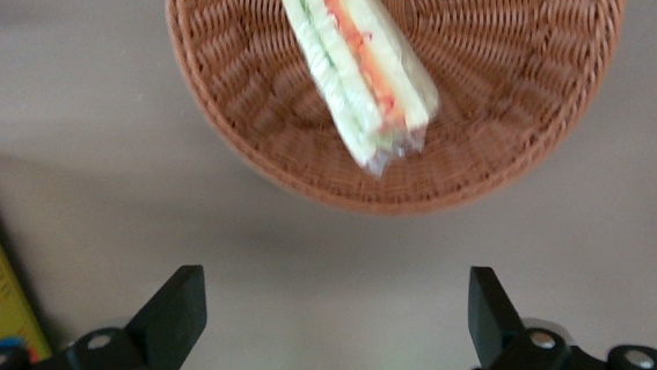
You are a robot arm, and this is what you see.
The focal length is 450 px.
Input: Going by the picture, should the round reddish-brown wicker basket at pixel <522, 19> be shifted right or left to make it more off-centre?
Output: right
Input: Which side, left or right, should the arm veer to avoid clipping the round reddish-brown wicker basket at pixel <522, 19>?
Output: left
